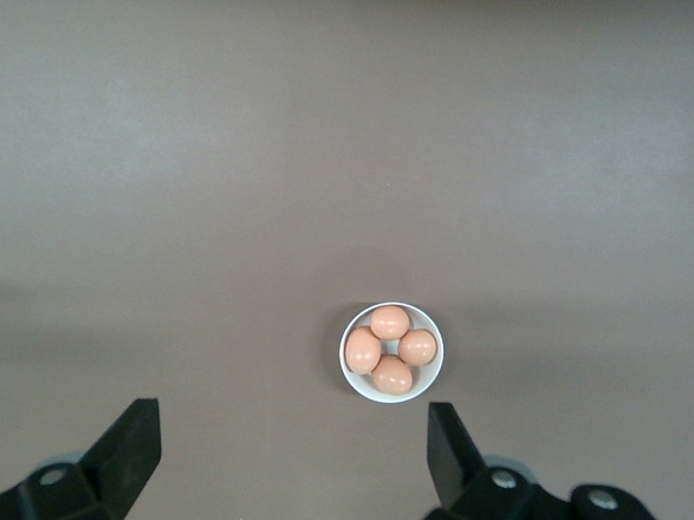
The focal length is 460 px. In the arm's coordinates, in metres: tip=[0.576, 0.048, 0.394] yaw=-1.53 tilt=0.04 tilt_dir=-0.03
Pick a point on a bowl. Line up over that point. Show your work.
Bowl: at (423, 376)
Going straight down, the gripper lands at: (315, 270)
Error right in the image ≈ 0.125 m
Error up in the image ≈ -0.121 m
Image right, in the arm's axes = (cos(yaw), sin(yaw)) = (cos(-1.53), sin(-1.53)) = (0.041, -0.999)
Image up, in the arm's axes = (-sin(yaw), cos(yaw)) = (0.999, 0.041)
Move = error right · image right + error up · image up = 0.125 · (0.041, -0.999) + (-0.121) · (0.999, 0.041) = (-0.116, -0.130) m
Target = tip + move = (0.576, 0.048) + (-0.116, -0.130) = (0.460, -0.082) m
Distance to move = √((-0.116)² + (-0.130)²) = 0.174 m
Lined up to begin with (within 0.02 m)? 0.174 ≥ 0.02, so no
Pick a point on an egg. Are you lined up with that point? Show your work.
Egg: at (391, 376)
Going straight down, the gripper lands at: (315, 270)
Error right in the image ≈ 0.085 m
Error up in the image ≈ -0.113 m
Image right, in the arm's axes = (cos(yaw), sin(yaw)) = (cos(-1.53), sin(-1.53)) = (0.041, -0.999)
Image up, in the arm's axes = (-sin(yaw), cos(yaw)) = (0.999, 0.041)
Move = error right · image right + error up · image up = 0.085 · (0.041, -0.999) + (-0.113) · (0.999, 0.041) = (-0.109, -0.090) m
Target = tip + move = (0.576, 0.048) + (-0.109, -0.090) = (0.467, -0.042) m
Distance to move = √((-0.109)² + (-0.090)²) = 0.141 m
Lined up (within 0.02 m)? 0.141 ≥ 0.02, so no
